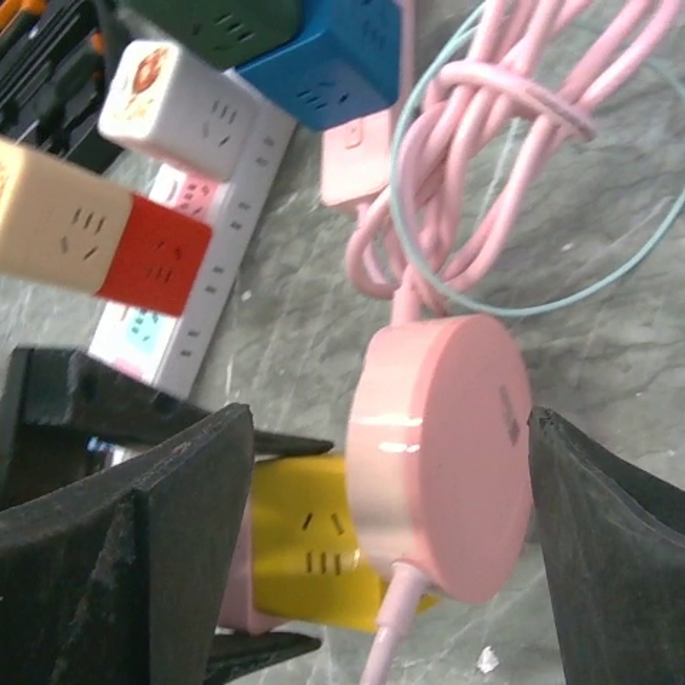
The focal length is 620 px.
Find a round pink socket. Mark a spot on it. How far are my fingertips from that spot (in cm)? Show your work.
Where the fingertips would meet: pixel (388, 417), depth ≈ 14.9 cm
Round pink socket: pixel (437, 431), depth ≈ 19.0 cm
Forward = object depth − fingertip depth = 19.0 − 14.9 = 4.1 cm
Right of the fingertips ≈ 1.3 cm
Down from the fingertips ≈ 1.0 cm
Distance = √(forward² + right² + down²) = √(4.1² + 1.3² + 1.0²) = 4.4 cm
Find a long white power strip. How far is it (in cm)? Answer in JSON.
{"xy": [150, 343], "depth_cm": 37.7}
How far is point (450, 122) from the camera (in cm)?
22.4
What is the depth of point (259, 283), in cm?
38.1
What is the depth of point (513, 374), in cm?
22.5
